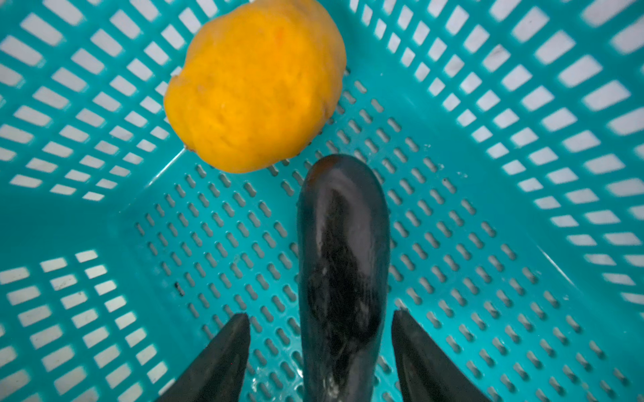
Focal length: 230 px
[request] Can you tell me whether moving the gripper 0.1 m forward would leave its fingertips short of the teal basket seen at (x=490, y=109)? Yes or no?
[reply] No.
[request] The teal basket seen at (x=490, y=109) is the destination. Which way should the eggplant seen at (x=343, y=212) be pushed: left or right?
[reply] right
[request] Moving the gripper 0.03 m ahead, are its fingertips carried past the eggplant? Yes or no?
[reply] Yes.
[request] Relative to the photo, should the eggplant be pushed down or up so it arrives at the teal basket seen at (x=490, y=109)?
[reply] up
